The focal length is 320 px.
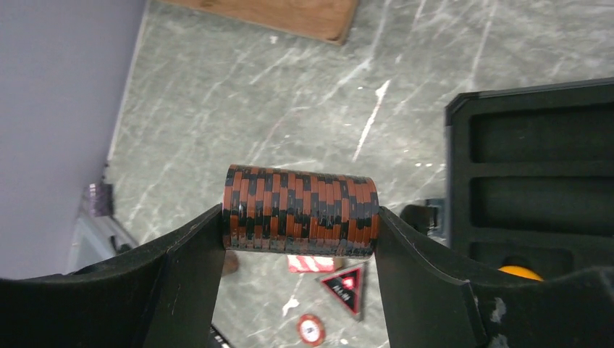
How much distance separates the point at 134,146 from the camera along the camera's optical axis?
1.999 feet

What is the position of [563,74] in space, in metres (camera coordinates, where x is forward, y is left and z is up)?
(0.266, -0.215, 0.084)

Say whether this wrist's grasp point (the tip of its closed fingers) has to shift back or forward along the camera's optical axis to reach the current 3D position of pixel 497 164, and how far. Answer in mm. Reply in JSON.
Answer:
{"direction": "forward", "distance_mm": 98}

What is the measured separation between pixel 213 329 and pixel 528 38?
553 mm

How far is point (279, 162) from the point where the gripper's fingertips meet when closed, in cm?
28.0

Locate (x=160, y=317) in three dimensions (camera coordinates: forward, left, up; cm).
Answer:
(7.9, 3.9, -3.7)

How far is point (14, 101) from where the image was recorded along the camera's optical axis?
54.3 cm

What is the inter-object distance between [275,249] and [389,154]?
0.24m

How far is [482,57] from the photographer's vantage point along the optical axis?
0.978ft

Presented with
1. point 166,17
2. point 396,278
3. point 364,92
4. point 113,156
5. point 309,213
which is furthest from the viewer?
point 113,156

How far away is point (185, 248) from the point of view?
3.70 inches

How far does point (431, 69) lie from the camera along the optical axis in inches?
12.69

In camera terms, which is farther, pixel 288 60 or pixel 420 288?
pixel 288 60

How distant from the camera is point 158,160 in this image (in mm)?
567

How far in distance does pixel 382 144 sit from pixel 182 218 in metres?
0.37

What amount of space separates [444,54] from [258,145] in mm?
257

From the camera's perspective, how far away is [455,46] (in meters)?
0.31

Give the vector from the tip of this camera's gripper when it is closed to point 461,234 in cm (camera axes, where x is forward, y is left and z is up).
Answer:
(11.0, -12.9, -3.3)

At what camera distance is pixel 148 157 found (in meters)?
0.58

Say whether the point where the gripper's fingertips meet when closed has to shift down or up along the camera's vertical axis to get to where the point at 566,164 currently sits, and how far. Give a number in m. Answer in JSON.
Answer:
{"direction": "up", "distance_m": 0.024}

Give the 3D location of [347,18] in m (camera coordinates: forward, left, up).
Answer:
(0.360, -0.040, 0.177)

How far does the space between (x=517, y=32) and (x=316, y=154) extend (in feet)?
0.78

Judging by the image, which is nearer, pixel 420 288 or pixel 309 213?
pixel 420 288

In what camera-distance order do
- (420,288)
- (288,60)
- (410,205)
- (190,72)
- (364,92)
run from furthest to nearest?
(190,72) → (288,60) → (364,92) → (410,205) → (420,288)

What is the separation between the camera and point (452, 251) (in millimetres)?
90

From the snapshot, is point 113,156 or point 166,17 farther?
point 113,156

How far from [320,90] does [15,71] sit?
53.4 cm
